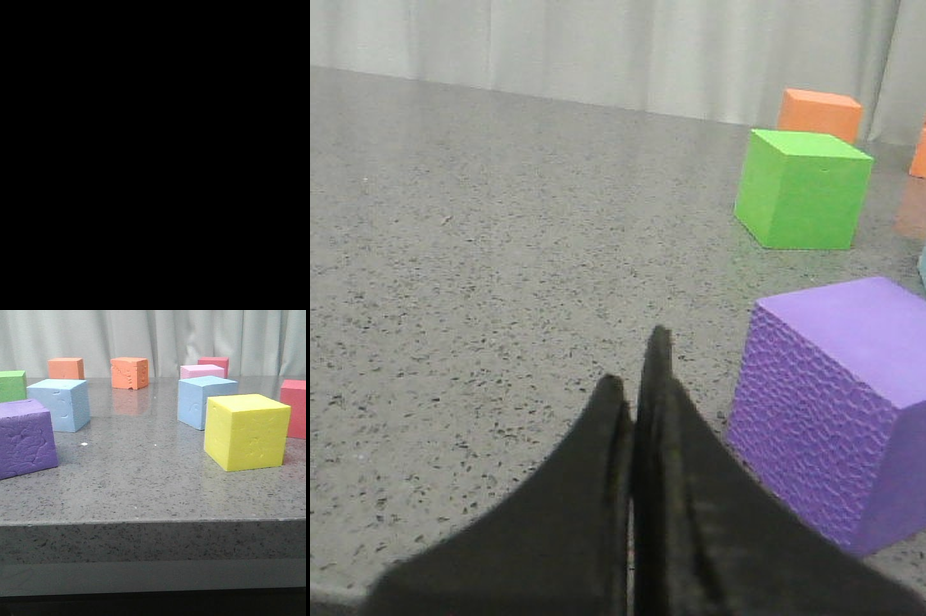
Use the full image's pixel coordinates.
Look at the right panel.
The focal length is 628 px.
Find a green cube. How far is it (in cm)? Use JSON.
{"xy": [802, 189], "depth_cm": 38.7}
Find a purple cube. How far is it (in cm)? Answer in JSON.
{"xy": [870, 404], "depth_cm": 16.8}
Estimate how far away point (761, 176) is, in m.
0.409
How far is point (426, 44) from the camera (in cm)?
71.6
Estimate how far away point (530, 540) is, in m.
0.065
